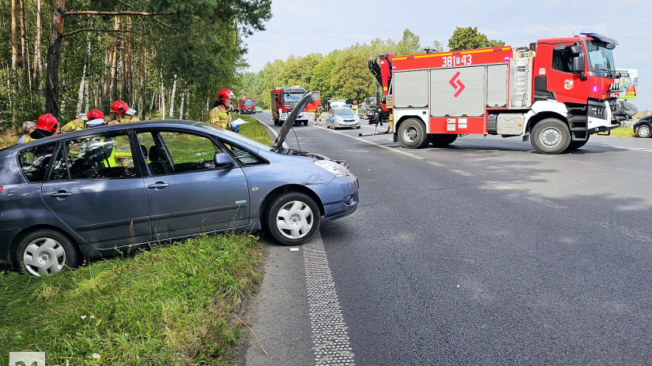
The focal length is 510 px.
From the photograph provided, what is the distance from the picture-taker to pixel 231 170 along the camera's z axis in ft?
17.9

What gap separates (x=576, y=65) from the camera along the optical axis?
1430 centimetres

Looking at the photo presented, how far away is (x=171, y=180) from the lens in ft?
17.1

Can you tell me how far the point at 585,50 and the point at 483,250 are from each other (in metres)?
11.7

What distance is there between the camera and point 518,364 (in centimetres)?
306

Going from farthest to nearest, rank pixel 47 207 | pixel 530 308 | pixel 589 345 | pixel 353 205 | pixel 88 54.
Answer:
1. pixel 88 54
2. pixel 353 205
3. pixel 47 207
4. pixel 530 308
5. pixel 589 345

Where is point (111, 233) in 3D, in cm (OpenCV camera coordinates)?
(-215, 50, 505)

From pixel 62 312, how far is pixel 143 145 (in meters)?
2.03

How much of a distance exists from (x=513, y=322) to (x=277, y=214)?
2.79 m

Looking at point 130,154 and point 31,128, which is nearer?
point 130,154

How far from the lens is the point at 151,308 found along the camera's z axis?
11.8 feet

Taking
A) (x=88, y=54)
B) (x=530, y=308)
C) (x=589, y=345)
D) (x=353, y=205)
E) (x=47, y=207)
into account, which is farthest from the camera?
(x=88, y=54)

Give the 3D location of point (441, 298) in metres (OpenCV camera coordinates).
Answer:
(0.91, 0.92, 4.11)

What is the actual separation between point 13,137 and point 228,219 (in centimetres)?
1923

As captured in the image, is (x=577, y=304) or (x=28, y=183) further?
(x=28, y=183)

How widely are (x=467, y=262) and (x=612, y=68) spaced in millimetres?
13379

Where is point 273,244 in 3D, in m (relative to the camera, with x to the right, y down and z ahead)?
(-0.60, 0.70, 5.85)

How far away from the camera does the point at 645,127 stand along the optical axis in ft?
77.1

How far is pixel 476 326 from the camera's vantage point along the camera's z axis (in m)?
3.59

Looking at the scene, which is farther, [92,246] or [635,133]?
[635,133]

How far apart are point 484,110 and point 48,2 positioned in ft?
60.5

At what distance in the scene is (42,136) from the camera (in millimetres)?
6591

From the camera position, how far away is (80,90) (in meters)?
23.9
